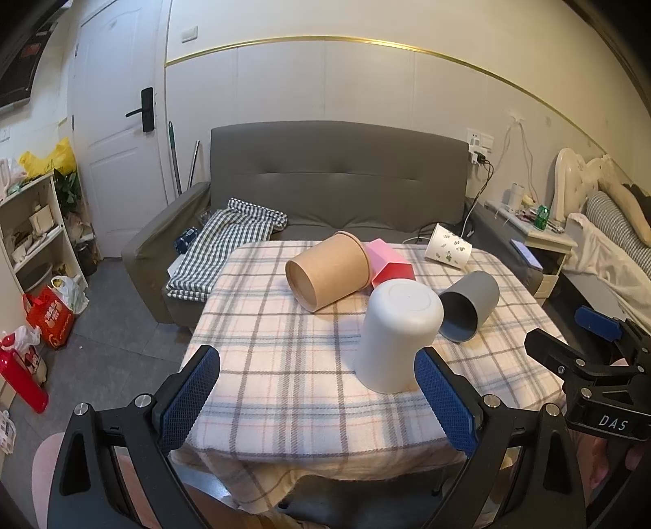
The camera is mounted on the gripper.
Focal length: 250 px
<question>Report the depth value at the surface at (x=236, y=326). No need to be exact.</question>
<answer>30 centimeters.</answer>
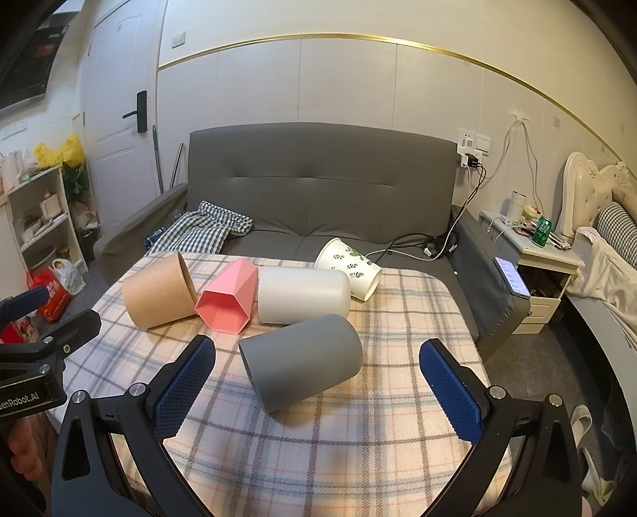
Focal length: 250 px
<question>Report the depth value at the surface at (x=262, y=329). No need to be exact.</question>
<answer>29 centimeters.</answer>
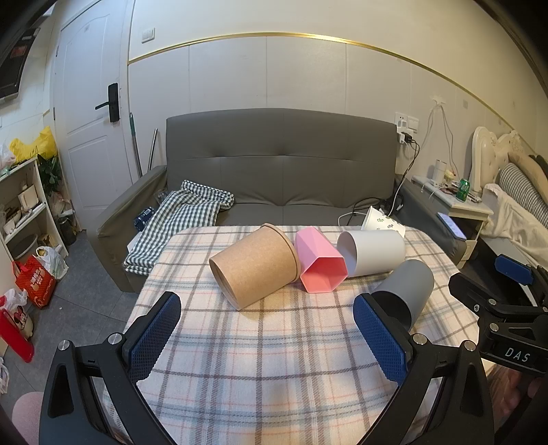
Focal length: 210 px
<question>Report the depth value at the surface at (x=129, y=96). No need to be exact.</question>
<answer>82 centimeters.</answer>
